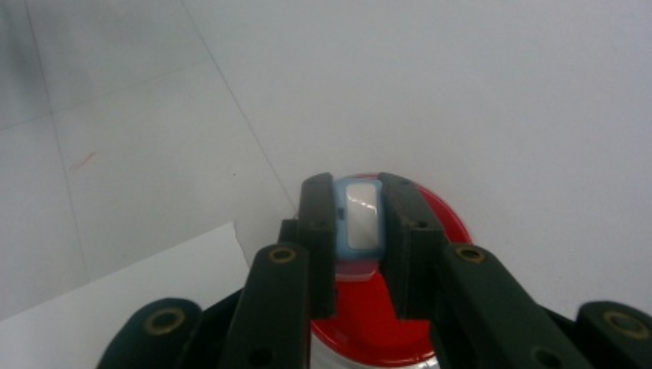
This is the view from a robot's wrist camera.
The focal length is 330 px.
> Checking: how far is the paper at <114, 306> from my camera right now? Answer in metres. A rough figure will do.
Close to 0.13 meters.
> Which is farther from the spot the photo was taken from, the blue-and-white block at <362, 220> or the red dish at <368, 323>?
The red dish is further.
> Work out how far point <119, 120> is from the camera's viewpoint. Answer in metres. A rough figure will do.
Depth: 0.18 meters.
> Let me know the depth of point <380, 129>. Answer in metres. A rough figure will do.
I'd estimate 0.18 meters.
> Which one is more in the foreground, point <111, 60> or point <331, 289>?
Should be point <331, 289>.
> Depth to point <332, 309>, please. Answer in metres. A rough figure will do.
0.08 meters or so.
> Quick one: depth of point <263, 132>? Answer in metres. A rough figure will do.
About 0.17 meters.
